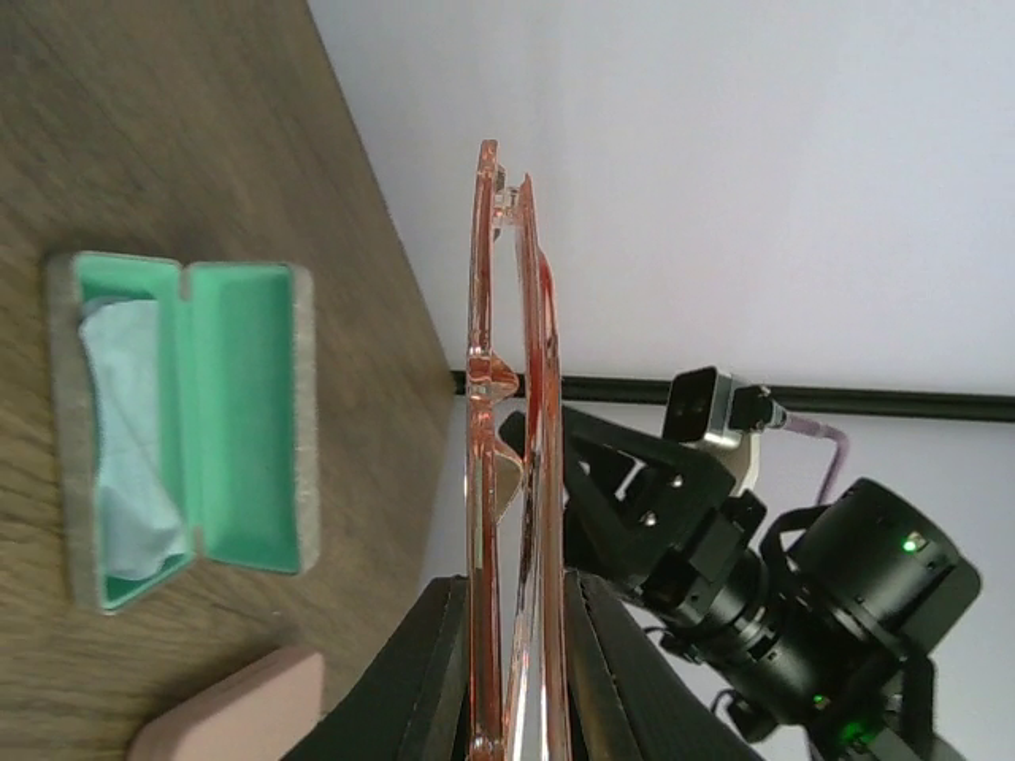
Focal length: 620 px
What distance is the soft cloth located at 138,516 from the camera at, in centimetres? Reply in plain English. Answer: Relative to the camera, the soft cloth located at 138,516 sits at a depth of 28.8 centimetres.
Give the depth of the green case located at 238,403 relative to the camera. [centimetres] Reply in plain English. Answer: Looking through the camera, the green case located at 238,403 is about 31.6 centimetres away.
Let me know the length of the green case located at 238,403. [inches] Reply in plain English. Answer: Judging from the image, the green case located at 238,403 is about 6.1 inches long.
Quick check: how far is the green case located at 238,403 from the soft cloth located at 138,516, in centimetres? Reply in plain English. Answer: The estimated distance from the soft cloth located at 138,516 to the green case located at 238,403 is 6.9 centimetres.
